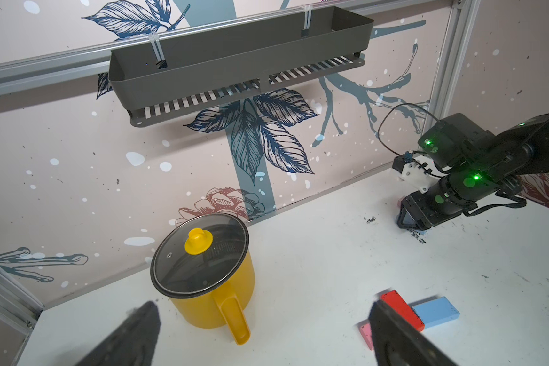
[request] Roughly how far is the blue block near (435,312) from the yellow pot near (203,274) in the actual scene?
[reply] Roughly 37.0 centimetres
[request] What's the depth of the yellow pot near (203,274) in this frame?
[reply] Roughly 33.3 centimetres
